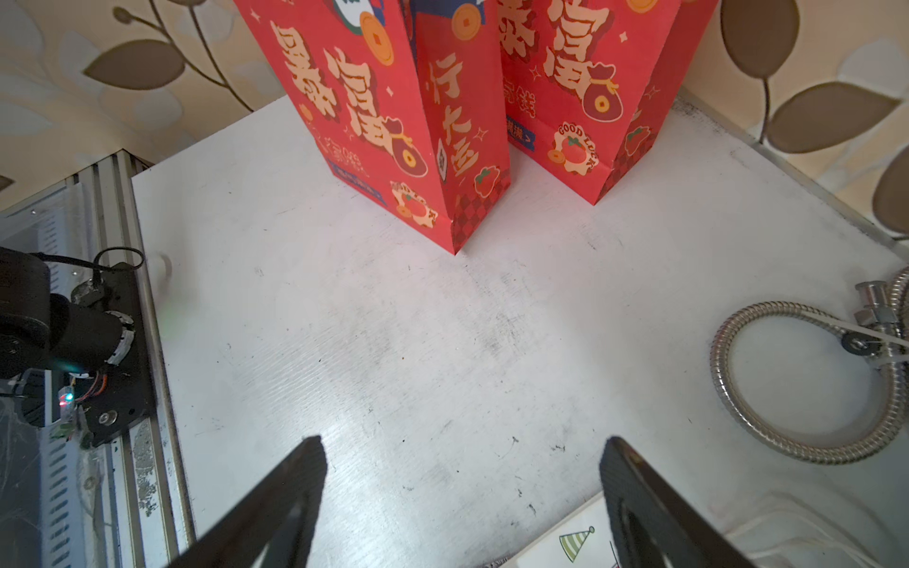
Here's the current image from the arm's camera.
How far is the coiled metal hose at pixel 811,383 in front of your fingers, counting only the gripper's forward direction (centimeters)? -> 14.5 cm.
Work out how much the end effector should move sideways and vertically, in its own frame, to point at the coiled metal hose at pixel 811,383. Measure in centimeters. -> Right: 29.6 cm and down: 10.9 cm.
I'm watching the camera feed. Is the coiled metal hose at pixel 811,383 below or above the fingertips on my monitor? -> Above.
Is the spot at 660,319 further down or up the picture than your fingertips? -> Up.
